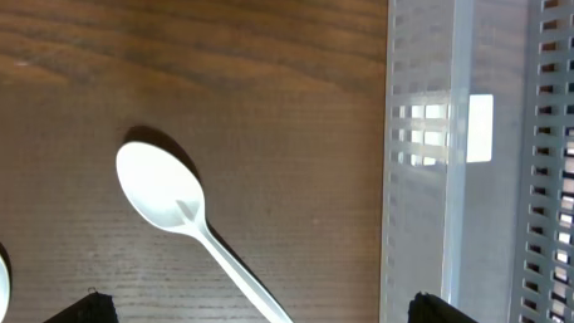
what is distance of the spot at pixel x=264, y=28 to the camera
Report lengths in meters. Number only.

0.247

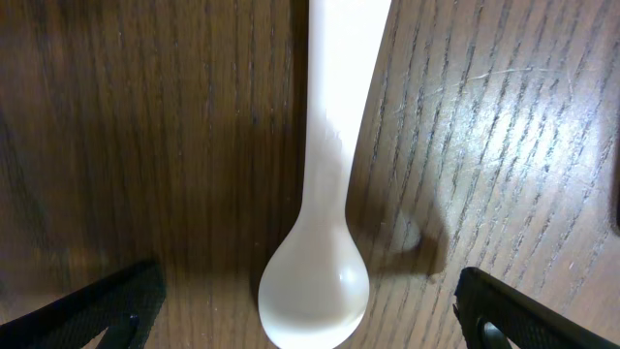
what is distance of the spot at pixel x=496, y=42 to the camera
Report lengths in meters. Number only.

0.078

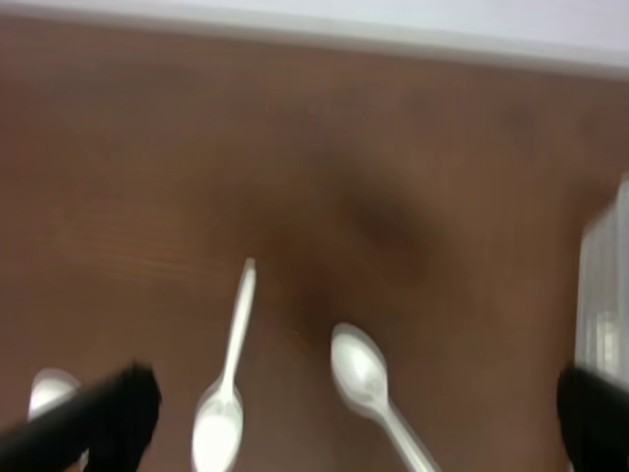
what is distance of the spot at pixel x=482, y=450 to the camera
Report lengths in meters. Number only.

0.327

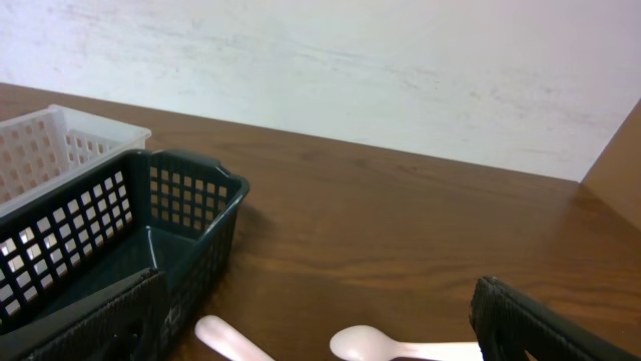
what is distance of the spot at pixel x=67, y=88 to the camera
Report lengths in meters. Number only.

0.585

